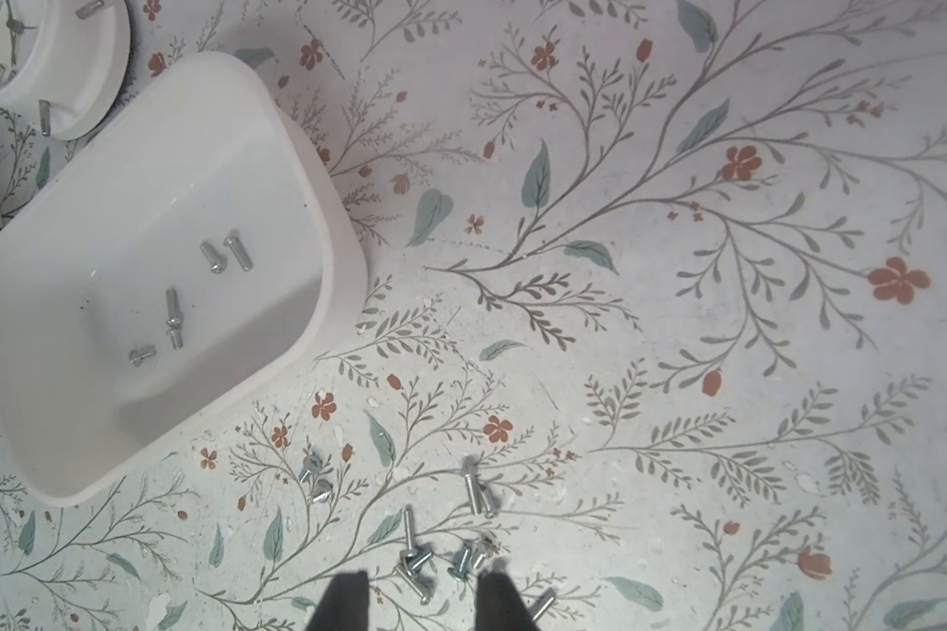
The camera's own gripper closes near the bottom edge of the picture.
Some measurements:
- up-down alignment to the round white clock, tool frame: 9.3 cm up
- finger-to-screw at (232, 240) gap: 27.2 cm
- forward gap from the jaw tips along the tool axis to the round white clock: 29.3 cm
